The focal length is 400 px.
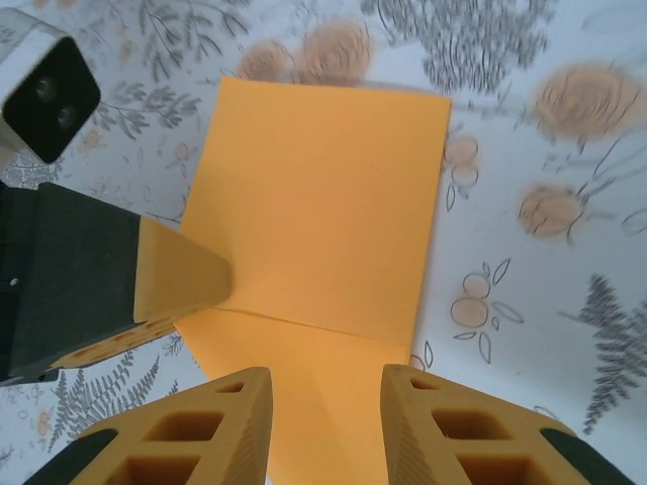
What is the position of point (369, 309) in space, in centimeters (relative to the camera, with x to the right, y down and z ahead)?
(1.8, 2.6, 15.5)

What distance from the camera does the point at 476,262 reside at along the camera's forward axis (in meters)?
0.145

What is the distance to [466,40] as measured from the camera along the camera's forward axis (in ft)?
0.518

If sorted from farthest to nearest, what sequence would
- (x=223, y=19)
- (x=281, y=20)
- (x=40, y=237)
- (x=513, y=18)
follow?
(x=223, y=19) > (x=281, y=20) > (x=513, y=18) > (x=40, y=237)

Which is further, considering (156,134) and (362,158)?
(156,134)

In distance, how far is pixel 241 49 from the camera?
215 millimetres

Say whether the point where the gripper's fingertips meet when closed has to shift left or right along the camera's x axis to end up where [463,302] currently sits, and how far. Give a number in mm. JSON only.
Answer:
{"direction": "right", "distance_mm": 50}

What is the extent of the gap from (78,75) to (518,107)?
0.177 metres

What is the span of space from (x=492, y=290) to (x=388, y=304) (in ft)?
0.124

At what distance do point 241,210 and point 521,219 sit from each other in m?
0.111

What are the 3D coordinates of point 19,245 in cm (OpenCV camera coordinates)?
(-9.7, 0.1, 12.5)

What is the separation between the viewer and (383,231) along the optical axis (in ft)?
0.518

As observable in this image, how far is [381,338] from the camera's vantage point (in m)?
0.153

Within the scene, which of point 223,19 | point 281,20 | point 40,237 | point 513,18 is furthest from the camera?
point 223,19

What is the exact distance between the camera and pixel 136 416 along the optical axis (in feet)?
0.225

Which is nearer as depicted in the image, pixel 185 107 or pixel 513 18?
pixel 513 18

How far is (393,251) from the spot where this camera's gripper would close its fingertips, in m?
0.074

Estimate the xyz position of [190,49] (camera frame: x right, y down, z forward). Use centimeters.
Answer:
(-7.9, -11.4, 23.4)

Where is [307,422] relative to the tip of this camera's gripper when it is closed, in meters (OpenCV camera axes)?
(-0.007, 0.037, 0.061)

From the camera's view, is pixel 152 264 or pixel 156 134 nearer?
pixel 152 264

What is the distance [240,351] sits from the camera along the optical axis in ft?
0.526

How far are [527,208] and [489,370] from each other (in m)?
0.058

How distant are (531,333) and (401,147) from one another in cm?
8.4

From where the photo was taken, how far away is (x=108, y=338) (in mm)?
123

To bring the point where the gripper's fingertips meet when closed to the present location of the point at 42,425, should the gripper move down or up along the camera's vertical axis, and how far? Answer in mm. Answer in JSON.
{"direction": "down", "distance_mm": 83}

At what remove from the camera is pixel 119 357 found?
0.743ft

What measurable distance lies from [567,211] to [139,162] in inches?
8.92
